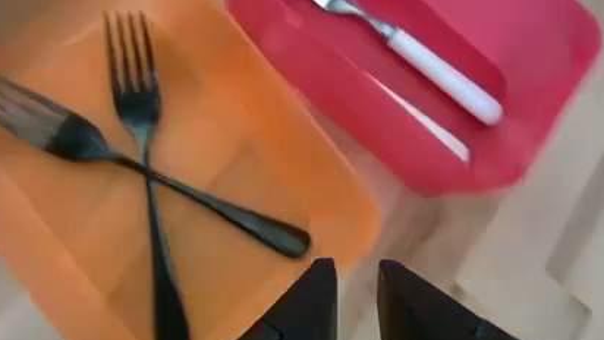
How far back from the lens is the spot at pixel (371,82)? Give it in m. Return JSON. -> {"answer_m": 0.219}
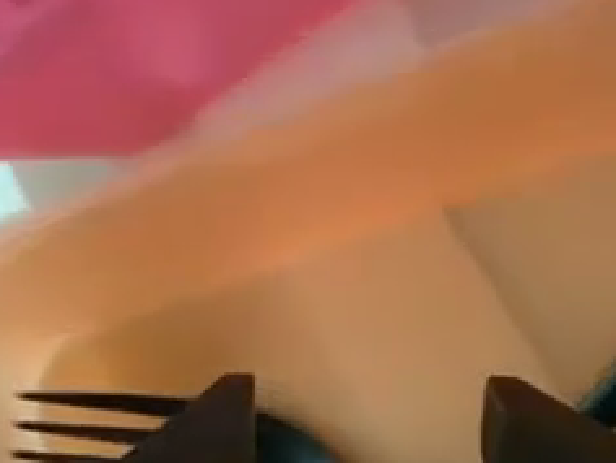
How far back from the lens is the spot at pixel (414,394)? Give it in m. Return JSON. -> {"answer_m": 0.149}
